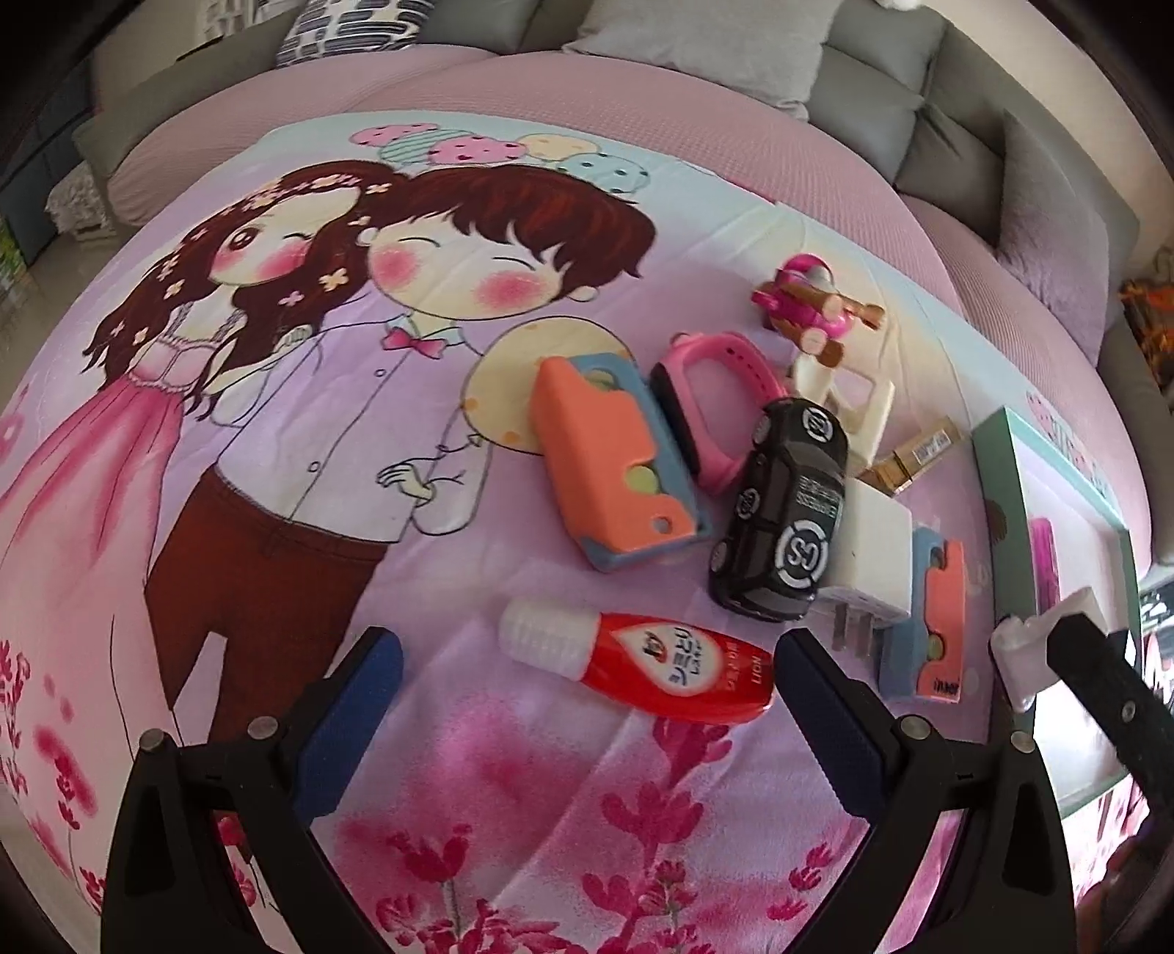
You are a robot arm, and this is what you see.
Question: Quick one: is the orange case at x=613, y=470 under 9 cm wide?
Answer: Yep

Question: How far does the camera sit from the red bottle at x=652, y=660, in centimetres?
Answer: Approx. 10.7 cm

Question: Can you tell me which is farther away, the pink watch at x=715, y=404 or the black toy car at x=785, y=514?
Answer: The pink watch

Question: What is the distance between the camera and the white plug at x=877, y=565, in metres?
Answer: Approx. 0.127 m

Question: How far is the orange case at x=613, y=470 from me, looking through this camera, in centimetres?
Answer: Approx. 12.9 cm

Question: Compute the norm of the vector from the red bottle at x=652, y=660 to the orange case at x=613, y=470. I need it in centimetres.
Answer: Approx. 5.4 cm

